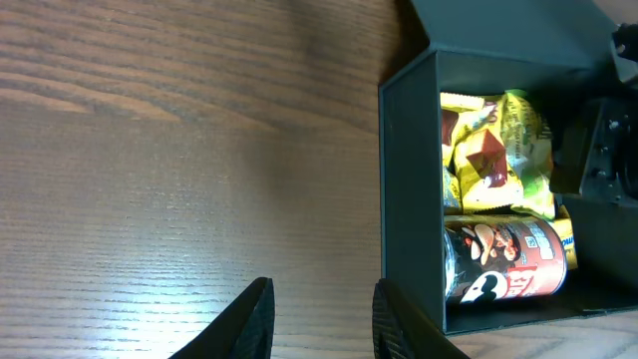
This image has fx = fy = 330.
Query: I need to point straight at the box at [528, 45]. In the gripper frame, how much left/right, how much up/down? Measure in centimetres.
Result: 14.9 centimetres to the right, 5.8 centimetres up
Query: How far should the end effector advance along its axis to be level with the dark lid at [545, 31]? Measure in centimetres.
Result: 20.2 centimetres
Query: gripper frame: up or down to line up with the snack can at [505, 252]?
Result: Down
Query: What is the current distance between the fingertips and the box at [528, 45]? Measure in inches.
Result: 9.5 inches
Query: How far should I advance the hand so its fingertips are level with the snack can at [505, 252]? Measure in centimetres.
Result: 10.5 centimetres
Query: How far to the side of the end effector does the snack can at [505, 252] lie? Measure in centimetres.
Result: 12.6 centimetres to the right
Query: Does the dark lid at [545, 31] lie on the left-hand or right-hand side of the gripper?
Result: Right
